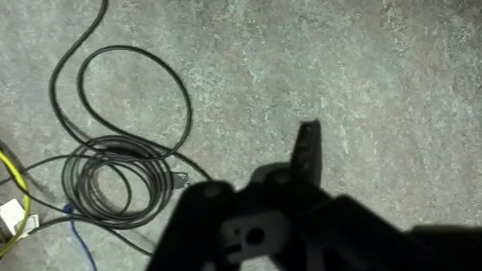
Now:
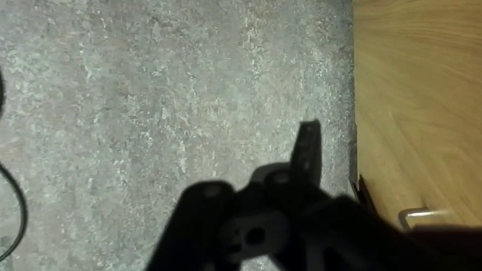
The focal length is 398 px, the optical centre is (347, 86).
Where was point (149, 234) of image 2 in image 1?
hidden
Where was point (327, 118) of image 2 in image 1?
[475, 82]
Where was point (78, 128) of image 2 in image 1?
[253, 126]
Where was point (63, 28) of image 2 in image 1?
[227, 41]
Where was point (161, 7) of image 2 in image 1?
[306, 5]
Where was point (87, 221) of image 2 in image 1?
hidden
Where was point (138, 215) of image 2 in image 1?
hidden
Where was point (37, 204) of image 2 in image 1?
hidden
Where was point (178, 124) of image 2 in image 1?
[336, 110]
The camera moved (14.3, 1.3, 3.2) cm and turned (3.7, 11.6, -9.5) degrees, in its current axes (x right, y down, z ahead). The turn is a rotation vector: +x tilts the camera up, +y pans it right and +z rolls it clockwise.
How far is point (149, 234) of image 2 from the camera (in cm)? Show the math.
In image 1: hidden, so can't triangulate
Depth: about 89.2 cm
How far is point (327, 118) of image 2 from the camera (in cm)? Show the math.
In image 1: (475, 82)
Lens distortion: small
Without the rotation = (475, 82) rotated by (-3.7, -11.6, 9.5) degrees = (388, 121)
Shift in x = 388 - 327 = 61 px
Pixels from centre = 388 - 347 = 41 px
Depth = (focal length * move right - pixels from centre * move ahead) / shift = (398 * 14.3 - 41 * 3.2) / 61 = (5691.4 - 131.2) / 61 = 5560.2 / 61 = 91.2 cm
